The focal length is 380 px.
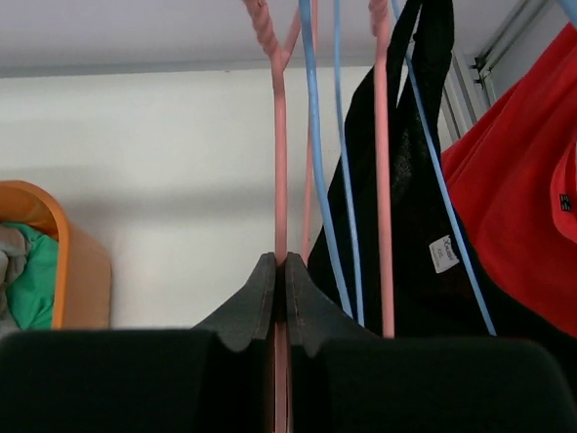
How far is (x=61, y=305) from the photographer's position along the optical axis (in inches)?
13.22

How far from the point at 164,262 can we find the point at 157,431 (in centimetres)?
51.7

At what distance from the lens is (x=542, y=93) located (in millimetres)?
336

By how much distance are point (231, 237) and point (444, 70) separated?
1.171ft

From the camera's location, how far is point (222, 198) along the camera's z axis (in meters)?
0.55

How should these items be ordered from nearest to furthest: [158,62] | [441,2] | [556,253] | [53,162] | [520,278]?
[441,2]
[556,253]
[520,278]
[53,162]
[158,62]

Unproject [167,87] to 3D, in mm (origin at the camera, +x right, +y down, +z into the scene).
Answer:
(-194, -207, 606)

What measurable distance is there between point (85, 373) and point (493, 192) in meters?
0.45

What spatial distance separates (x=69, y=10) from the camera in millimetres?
516

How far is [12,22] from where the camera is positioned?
1.736 feet

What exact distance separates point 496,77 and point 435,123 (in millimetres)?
512

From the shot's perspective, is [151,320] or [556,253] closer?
[556,253]

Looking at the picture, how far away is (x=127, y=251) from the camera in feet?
1.71

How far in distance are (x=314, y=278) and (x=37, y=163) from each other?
45.4 cm

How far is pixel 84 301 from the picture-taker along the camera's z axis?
38.9cm

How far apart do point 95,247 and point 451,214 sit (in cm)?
39.2

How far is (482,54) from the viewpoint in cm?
66.1

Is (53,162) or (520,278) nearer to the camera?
(520,278)

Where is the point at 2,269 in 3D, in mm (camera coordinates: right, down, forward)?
(-303, 56, 395)

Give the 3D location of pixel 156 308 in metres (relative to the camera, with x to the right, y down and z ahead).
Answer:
(-0.174, 0.122, 0.499)

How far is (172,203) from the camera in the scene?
0.55m

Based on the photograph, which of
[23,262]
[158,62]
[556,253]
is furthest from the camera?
[158,62]
